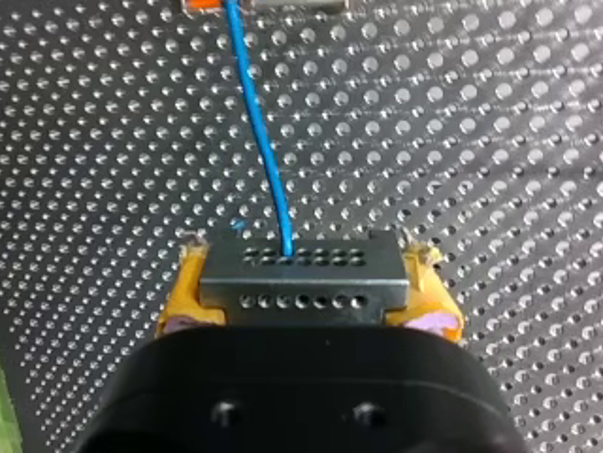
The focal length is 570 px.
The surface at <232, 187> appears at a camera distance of 16.6 inches.
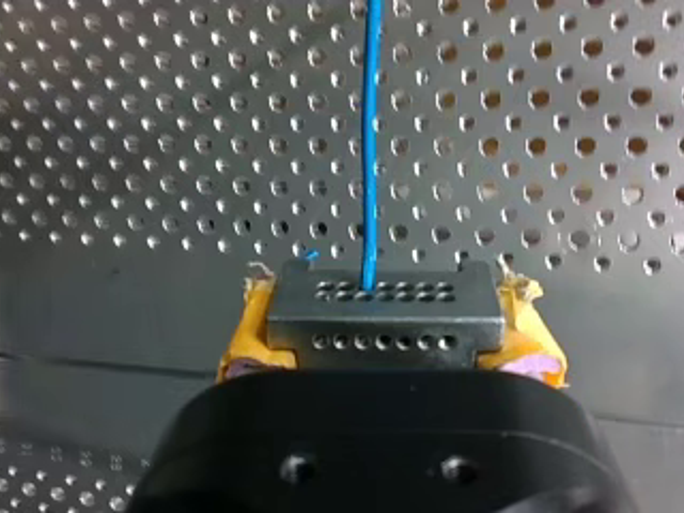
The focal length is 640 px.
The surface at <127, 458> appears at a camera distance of 14.3 inches.
